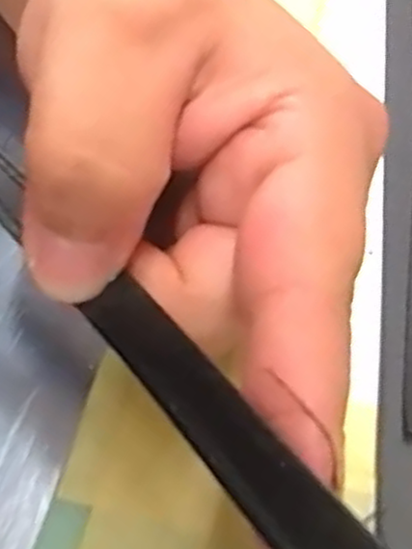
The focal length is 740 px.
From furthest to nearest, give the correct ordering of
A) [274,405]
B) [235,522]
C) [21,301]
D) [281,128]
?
[21,301] > [235,522] > [281,128] > [274,405]

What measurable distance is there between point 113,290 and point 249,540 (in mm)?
72

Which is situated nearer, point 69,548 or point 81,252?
point 81,252

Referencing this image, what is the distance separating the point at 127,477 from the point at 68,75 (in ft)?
0.338

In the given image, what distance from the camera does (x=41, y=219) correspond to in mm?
139

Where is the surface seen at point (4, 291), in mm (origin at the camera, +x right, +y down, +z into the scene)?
(-74, 5, 277)

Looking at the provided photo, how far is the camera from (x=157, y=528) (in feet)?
0.602

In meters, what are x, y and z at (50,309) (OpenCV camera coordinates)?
(-0.058, 0.012, 0.282)

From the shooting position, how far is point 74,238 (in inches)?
5.44

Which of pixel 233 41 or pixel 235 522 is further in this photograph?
pixel 235 522

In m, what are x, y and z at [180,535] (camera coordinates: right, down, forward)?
(-0.006, 0.061, 0.182)

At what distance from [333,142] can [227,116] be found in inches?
0.89

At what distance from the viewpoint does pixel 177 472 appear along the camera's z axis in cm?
18.8

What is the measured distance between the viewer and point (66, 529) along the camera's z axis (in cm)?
18.4

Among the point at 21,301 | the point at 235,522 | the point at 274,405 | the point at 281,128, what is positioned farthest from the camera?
the point at 21,301

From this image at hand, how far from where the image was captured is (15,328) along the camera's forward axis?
0.278 meters

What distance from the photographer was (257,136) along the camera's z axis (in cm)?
14.3

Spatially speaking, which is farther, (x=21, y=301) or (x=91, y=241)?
(x=21, y=301)

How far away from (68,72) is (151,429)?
98 mm

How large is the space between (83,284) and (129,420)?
6.0cm

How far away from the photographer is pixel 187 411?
0.129 metres

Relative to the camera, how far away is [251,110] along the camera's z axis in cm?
14.3
